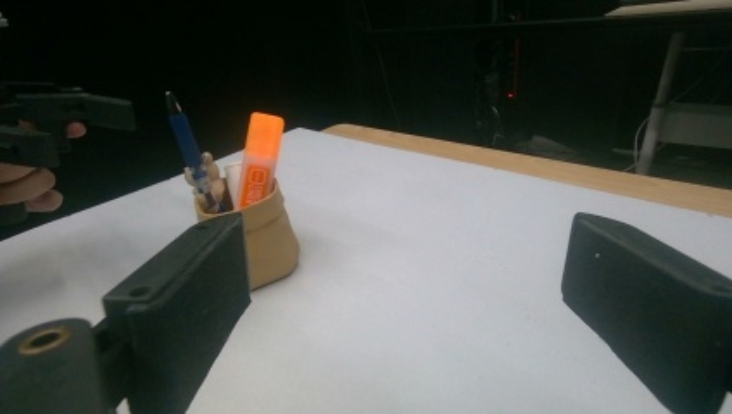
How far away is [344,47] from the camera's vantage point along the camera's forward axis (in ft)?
4.939

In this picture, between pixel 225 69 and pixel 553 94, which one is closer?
pixel 225 69

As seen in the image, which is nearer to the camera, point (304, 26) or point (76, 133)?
point (76, 133)

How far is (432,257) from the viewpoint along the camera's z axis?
1.055 ft

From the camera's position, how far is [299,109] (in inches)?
55.42

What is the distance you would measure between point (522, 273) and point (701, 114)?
1555 mm

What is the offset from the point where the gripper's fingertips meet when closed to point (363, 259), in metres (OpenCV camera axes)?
(-0.012, 0.040, 0.219)

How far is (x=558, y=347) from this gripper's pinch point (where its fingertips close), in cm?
17.7

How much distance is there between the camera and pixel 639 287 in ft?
0.238

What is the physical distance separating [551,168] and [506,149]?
1699 millimetres

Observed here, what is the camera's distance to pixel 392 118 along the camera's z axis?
1624 millimetres

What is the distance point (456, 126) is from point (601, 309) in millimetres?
1643

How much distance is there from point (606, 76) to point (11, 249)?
194.4 cm

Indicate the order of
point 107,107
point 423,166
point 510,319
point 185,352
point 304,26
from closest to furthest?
point 185,352 < point 510,319 < point 107,107 < point 423,166 < point 304,26

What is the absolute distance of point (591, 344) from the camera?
227 mm

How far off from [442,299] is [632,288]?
20.9 centimetres

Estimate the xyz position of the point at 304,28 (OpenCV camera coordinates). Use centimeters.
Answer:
(-22.3, -64.4, 134.8)

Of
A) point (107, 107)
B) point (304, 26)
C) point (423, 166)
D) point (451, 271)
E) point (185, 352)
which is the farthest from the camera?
point (304, 26)

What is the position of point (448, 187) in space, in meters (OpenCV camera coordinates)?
(0.093, -0.022, 0.427)

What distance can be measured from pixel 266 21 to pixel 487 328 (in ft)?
4.172

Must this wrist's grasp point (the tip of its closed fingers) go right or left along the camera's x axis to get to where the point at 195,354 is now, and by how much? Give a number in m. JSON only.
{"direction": "left", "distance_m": 0.040}

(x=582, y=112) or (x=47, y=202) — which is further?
(x=582, y=112)

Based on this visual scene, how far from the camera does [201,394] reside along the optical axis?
23.2cm

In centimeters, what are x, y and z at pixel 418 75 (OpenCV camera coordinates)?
(21.5, -54.5, 154.9)

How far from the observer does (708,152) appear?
1.643 meters

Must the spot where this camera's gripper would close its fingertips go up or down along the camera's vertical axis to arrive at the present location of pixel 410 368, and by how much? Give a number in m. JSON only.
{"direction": "down", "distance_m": 0.092}

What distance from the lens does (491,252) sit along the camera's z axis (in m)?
0.316
